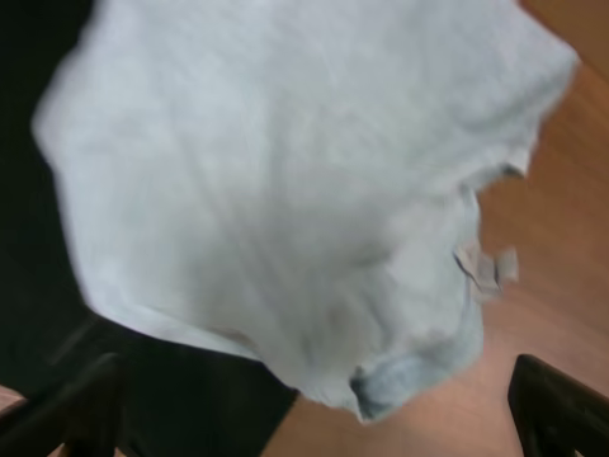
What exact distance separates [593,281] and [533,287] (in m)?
0.081

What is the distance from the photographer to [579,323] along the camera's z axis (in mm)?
392

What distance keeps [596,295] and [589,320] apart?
0.027m

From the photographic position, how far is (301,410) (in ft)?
0.991

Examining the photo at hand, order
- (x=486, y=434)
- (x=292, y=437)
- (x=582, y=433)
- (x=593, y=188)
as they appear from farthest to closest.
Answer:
(x=593, y=188), (x=486, y=434), (x=292, y=437), (x=582, y=433)

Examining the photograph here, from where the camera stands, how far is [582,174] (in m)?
0.389

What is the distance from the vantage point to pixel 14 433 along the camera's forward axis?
63 millimetres

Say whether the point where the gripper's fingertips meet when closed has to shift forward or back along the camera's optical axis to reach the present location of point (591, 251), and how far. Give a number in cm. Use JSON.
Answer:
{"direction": "forward", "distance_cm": 30.1}

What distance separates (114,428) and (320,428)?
9.78 inches

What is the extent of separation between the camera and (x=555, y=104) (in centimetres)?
37.7

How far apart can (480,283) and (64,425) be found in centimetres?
33.9

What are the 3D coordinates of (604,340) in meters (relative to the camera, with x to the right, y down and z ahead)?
(0.308, 0.115, 0.405)

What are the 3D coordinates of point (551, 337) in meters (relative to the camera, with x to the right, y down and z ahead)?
(0.236, 0.104, 0.381)

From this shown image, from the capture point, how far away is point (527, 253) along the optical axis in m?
0.369

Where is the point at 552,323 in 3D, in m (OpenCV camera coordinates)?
(0.237, 0.090, 0.380)

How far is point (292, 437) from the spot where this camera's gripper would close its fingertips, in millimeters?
238

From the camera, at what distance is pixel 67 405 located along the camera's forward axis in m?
0.075

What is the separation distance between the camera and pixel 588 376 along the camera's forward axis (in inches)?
15.67

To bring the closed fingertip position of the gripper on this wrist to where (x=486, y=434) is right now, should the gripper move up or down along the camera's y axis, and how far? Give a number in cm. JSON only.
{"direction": "down", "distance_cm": 15.0}

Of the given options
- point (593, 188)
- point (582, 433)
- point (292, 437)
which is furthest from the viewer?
point (593, 188)

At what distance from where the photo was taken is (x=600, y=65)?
0.383m

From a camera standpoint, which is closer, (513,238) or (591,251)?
(513,238)

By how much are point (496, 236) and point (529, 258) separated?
4.4 centimetres

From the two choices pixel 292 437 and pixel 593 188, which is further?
pixel 593 188

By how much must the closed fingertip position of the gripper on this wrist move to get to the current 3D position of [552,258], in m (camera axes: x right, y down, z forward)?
(0.232, -0.006, 0.284)

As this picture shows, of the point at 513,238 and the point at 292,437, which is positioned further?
the point at 513,238

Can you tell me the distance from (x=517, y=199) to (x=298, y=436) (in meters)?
0.273
